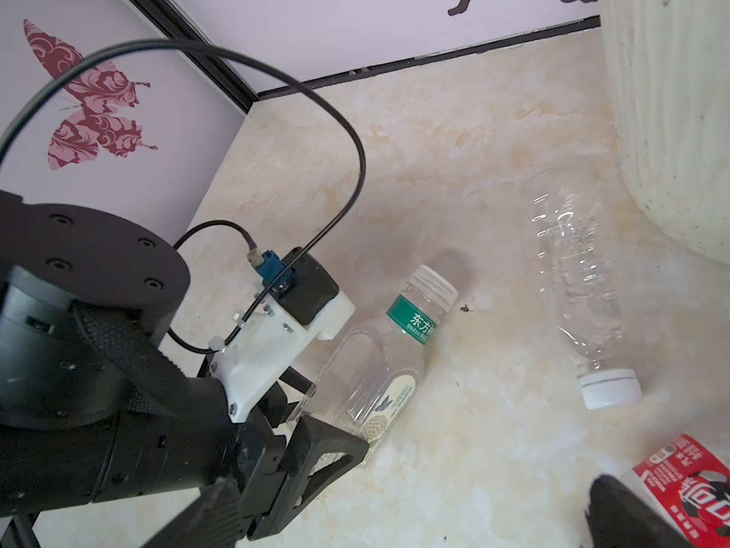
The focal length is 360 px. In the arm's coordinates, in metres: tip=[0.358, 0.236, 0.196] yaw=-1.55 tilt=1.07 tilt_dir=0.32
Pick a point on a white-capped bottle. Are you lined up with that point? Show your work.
White-capped bottle: at (576, 285)
Spot straight below the gripper: (541, 506)
Offset right in the image ≈ 0.052 m
Offset up in the image ≈ 0.134 m
Image right, in the arm's axes = (cos(yaw), sin(yaw)) = (cos(-1.55), sin(-1.55)) = (0.021, -1.000)
Image up, in the arm's axes = (-sin(yaw), cos(yaw)) = (1.000, 0.021)
Move = offset right × image right + offset up × image up = 0.052 × (0.021, -1.000) + 0.134 × (1.000, 0.021) = (0.135, -0.049) m
Target = tip + move = (0.358, 0.236) + (0.135, -0.049) = (0.493, 0.187) m
Length of the move = √(0.135² + (-0.049)²) = 0.144 m
Lined up (within 0.02 m)? 0.144 ≥ 0.02, so no
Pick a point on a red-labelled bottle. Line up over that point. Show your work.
Red-labelled bottle: at (716, 510)
Spot straight below the gripper: (541, 506)
Offset right in the image ≈ 0.082 m
Offset up in the image ≈ -0.004 m
Image right, in the arm's axes = (cos(yaw), sin(yaw)) = (cos(-1.55), sin(-1.55)) = (0.021, -1.000)
Image up, in the arm's axes = (-sin(yaw), cos(yaw)) = (1.000, 0.021)
Move = offset right × image right + offset up × image up = 0.082 × (0.021, -1.000) + (-0.004) × (1.000, 0.021) = (-0.002, -0.082) m
Target = tip + move = (0.358, 0.236) + (-0.002, -0.082) = (0.356, 0.154) m
Length of the move = √((-0.002)² + (-0.082)²) = 0.082 m
Already lined up (within 0.02 m)? 0.082 ≥ 0.02, so no
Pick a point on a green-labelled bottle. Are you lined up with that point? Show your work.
Green-labelled bottle: at (385, 370)
Spot straight below the gripper: (541, 506)
Offset right in the image ≈ -0.086 m
Offset up in the image ≈ 0.083 m
Image right, in the arm's axes = (cos(yaw), sin(yaw)) = (cos(-1.55), sin(-1.55)) = (0.021, -1.000)
Image up, in the arm's axes = (-sin(yaw), cos(yaw)) = (1.000, 0.021)
Move = offset right × image right + offset up × image up = -0.086 × (0.021, -1.000) + 0.083 × (1.000, 0.021) = (0.081, 0.088) m
Target = tip + move = (0.358, 0.236) + (0.081, 0.088) = (0.439, 0.324) m
Length of the move = √(0.081² + 0.088²) = 0.120 m
Lined up (within 0.02 m)? 0.120 ≥ 0.02, so no
